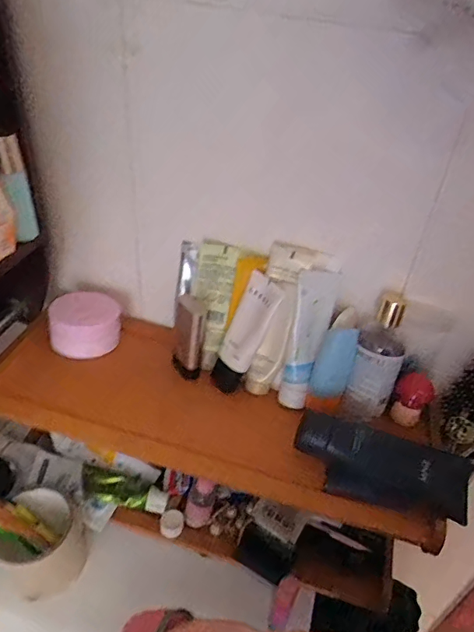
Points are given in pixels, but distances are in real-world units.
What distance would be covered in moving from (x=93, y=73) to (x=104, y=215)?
0.151 m

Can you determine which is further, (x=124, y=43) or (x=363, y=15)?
(x=124, y=43)

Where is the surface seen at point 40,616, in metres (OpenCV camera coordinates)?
(-0.216, 0.331, 0.529)

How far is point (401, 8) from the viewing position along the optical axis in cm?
32.5

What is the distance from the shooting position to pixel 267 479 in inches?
18.59

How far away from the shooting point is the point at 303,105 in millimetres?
466

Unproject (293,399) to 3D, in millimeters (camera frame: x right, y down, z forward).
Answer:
(61, 91, 519)

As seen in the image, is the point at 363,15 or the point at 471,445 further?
the point at 471,445

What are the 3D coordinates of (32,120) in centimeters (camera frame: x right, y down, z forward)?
(-21.2, -20.2, 51.3)

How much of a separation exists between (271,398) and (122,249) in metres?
0.248

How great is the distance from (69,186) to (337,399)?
14.84 inches

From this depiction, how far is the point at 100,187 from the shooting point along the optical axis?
1.774 ft

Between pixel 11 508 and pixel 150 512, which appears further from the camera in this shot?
pixel 150 512

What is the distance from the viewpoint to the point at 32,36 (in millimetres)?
460

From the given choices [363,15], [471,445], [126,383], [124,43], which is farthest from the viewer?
[126,383]

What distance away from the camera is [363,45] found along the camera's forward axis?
370 mm

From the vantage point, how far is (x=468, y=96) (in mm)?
346

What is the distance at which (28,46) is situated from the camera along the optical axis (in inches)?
18.38

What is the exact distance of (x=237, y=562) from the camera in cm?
55.0

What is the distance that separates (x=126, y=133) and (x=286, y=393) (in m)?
0.314

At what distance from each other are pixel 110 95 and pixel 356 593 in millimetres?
590

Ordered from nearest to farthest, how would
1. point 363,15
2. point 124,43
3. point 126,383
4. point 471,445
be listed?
point 363,15, point 124,43, point 471,445, point 126,383

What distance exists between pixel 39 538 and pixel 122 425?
0.533 feet
